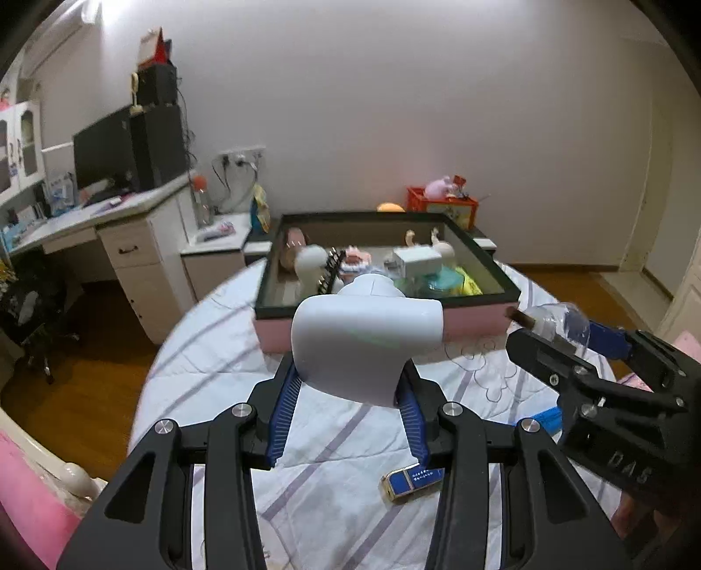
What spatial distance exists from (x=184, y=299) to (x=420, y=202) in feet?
3.814

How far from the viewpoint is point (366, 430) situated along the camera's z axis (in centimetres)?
19.1

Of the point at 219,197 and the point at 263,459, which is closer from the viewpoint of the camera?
the point at 263,459

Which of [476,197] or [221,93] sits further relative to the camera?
[476,197]

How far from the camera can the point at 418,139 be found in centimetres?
118.3

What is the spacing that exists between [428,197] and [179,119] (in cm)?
127.5

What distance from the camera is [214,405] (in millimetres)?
201

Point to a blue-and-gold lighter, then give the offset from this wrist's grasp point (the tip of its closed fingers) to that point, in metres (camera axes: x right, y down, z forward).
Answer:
(410, 480), offset (0.045, 0.095, 0.015)

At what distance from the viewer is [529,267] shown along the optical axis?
1713 mm

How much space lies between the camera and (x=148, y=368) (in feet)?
3.308

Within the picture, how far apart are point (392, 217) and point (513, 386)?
1.025 ft

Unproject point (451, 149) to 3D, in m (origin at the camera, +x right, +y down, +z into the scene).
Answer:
(0.574, -0.737, 1.216)

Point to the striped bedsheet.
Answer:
(333, 443)

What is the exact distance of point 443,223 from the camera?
0.430 metres

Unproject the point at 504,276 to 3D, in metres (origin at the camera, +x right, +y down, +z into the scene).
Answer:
(0.188, -0.014, 0.277)

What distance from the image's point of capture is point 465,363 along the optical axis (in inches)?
9.60

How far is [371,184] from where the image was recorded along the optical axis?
131.1cm

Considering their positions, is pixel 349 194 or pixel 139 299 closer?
pixel 139 299

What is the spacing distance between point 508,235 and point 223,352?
1.827m
